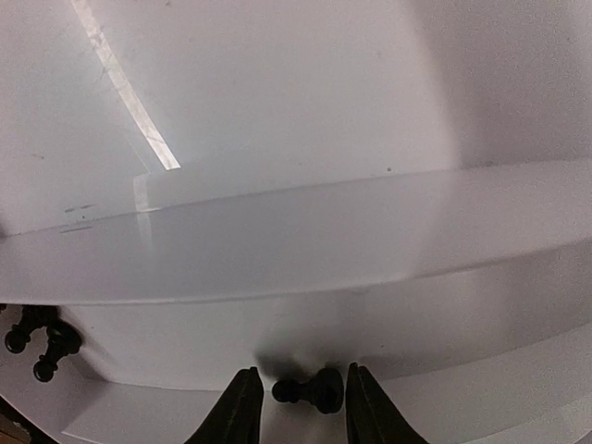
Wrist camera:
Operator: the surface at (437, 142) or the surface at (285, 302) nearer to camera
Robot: surface at (437, 142)
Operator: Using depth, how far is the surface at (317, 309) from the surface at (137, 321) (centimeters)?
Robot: 5.9
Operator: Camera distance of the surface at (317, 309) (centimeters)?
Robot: 8.4
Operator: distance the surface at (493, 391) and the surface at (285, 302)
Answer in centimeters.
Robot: 8.4
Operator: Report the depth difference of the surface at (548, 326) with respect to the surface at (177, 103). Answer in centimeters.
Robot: 3.5
